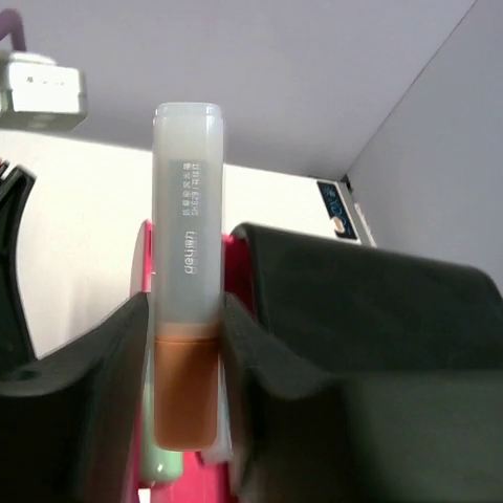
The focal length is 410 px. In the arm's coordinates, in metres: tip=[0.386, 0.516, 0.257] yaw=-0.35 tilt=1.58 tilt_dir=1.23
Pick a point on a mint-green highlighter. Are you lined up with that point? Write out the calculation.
Mint-green highlighter: at (162, 465)
Where the gripper would land if lowered vertically: (184, 303)
Gap right in the picture ≈ 0.014 m, ignoring height (the point only appears left of the landing spot because of the viewpoint)
Gap up in the picture ≈ -0.038 m
Picture right, in the arm's axes = (cos(yaw), sin(yaw)) = (cos(-0.35), sin(-0.35)) = (0.939, -0.343)
Picture up, in the arm's axes = (-sin(yaw), cos(yaw)) = (0.343, 0.939)
Move = gap right × picture right + gap up × picture up = 0.014 × (0.939, -0.343) + (-0.038) × (0.343, 0.939) = (0.000, -0.040) m
Target = tip + move = (0.386, 0.516) + (0.000, -0.040) = (0.386, 0.476) m
Distance to move = √(0.000² + (-0.040)²) = 0.040 m
Lined up (within 0.02 m)? 0.040 ≥ 0.02, so no
